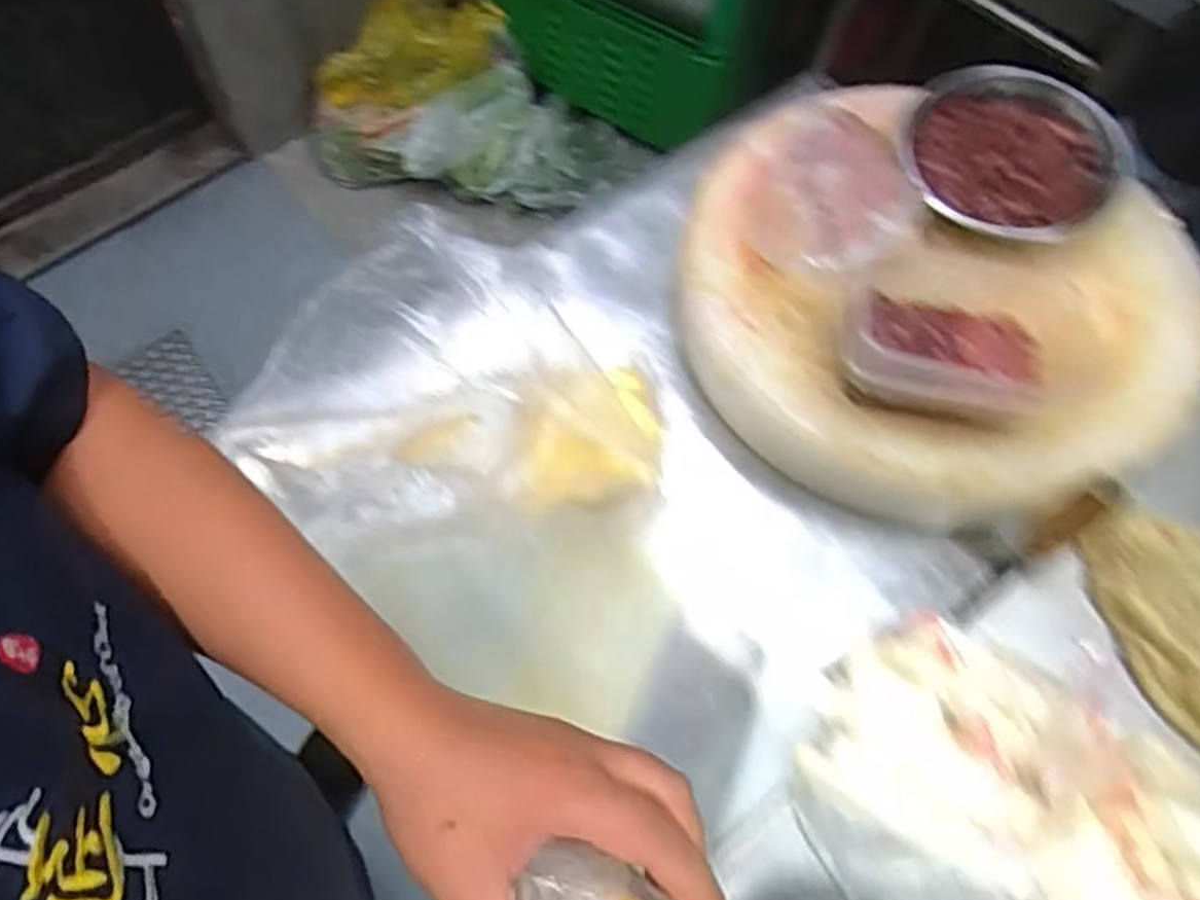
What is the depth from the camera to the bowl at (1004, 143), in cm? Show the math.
Edges: (901, 150), (1134, 152)
True span across the line of sight ~ 20.6 cm
Apparent span = sqrt((1134 - 901)**2 + (152 - 150)**2) = 233 px
Focal length ~ 830 px
Depth = focal length * true span / apparent span = 830 * 20.6 / 233 = 73.4 cm
